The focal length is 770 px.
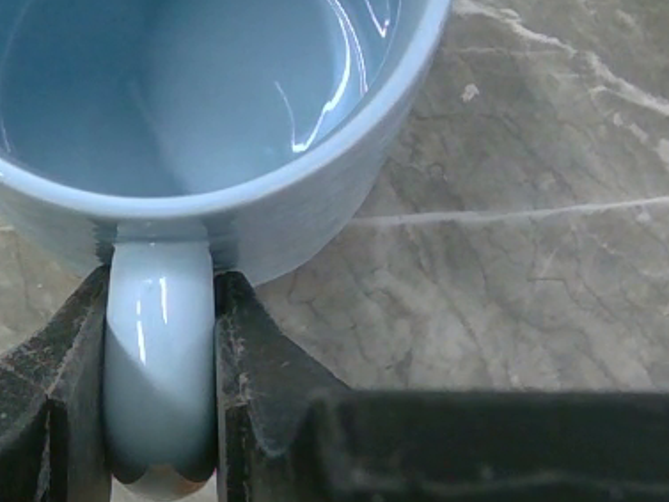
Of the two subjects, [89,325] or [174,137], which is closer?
[89,325]

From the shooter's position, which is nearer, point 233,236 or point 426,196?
point 233,236

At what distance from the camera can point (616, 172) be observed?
0.711ft

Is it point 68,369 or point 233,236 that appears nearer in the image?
point 68,369

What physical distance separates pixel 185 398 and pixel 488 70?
0.465 feet

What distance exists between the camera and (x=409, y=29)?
4.85 inches

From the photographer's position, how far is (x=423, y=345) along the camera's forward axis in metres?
0.202

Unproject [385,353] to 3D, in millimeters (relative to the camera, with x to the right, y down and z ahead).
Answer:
(12, 25, 200)

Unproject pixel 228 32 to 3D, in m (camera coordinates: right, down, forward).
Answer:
(-0.025, -0.050, 0.173)

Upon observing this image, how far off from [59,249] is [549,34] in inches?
5.83

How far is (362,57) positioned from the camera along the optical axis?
178 millimetres

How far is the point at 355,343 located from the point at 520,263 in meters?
0.048

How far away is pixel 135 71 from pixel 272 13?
0.034 meters

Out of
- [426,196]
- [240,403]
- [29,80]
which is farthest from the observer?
[426,196]

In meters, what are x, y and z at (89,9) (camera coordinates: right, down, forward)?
(-0.055, -0.054, 0.164)

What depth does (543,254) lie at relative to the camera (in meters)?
0.211

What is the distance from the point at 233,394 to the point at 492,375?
0.123 metres

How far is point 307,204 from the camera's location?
126 millimetres

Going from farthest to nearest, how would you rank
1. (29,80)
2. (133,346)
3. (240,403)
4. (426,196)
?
(426,196)
(29,80)
(133,346)
(240,403)

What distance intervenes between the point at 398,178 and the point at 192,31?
68 millimetres

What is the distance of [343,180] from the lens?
0.127 metres

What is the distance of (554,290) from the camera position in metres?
0.210

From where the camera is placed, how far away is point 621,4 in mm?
224
